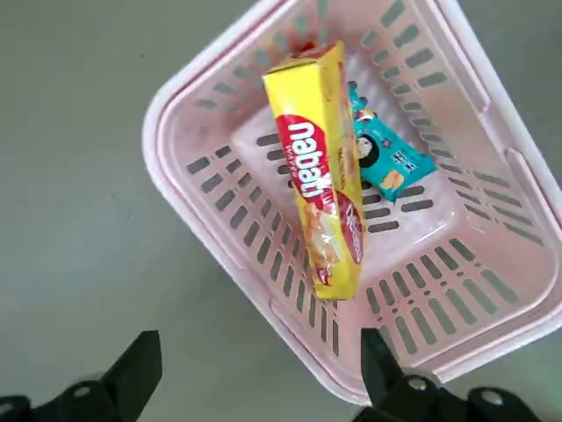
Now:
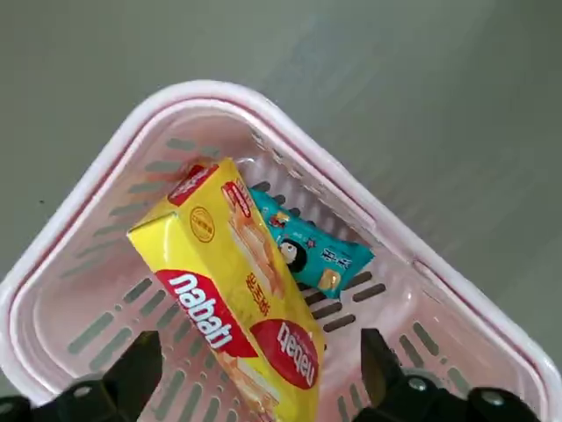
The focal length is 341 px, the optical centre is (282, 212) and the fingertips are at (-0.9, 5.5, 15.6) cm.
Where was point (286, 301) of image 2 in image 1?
[354, 188]
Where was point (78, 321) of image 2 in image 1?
[191, 152]
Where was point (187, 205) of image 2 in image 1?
[322, 61]
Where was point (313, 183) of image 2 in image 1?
[429, 70]
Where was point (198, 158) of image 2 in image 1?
[316, 36]
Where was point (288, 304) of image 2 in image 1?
[354, 192]
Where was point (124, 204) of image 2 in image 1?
[264, 50]
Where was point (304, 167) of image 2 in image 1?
[447, 39]
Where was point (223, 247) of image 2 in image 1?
[334, 113]
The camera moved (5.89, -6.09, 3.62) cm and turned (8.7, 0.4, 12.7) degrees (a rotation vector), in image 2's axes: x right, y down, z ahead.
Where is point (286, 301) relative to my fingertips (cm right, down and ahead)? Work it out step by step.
Same point in image 1: (354, 188)
Lens distortion: small
With the camera's turn undone = (354, 188) rotated by (-8.7, -0.4, -12.7) degrees = (350, 225)
Parallax in y = 225 - 301 = -76 px
Pixels from centre = 225 - 212 = 13 px
Depth = (focal length × move down - pixels from centre × move ahead) / parallax = (341 × (-6.09) - 13 × 3.62) / (-76) = (-2076.69 - 47.06) / (-76) = -2123.75 / (-76) = 27.9 cm
Right of the camera = (x - centre x) × depth / focal length = (286 - 282) × 27.9 / 341 = 0.3 cm
Down from the camera = (y - centre y) × depth / focal length = (301 - 212) × 27.9 / 341 = 7.3 cm
From the fingertips = (right, down, depth) - fingertips = (0.3, 7.3, 27.9) - (-0.9, 5.5, 15.6) = (1.2, 1.8, 12.3) cm
Between the fingers? no
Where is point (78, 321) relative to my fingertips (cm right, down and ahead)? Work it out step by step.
Same point in image 1: (191, 152)
Lens distortion: small
With the camera's turn undone = (191, 152) rotated by (-8.7, -0.4, -12.7) degrees = (184, 225)
Parallax in x = 184 - 78 = 106 px
Pixels from centre = 184 - 282 = -98 px
Depth = (focal length × move right - pixels from centre × move ahead) / parallax = (341 × 5.89 - (-98) × 3.62) / 106 = (2008.49 - (-354.76)) / 106 = 2363.25 / 106 = 22.3 cm
Right of the camera ≈ -13.5 cm
Down from the camera ≈ 7.2 cm
From the fingertips = (right, down, depth) - fingertips = (-13.5, 7.2, 22.3) - (-0.9, 5.5, 15.6) = (-12.6, 1.7, 6.7) cm
Between the fingers? no
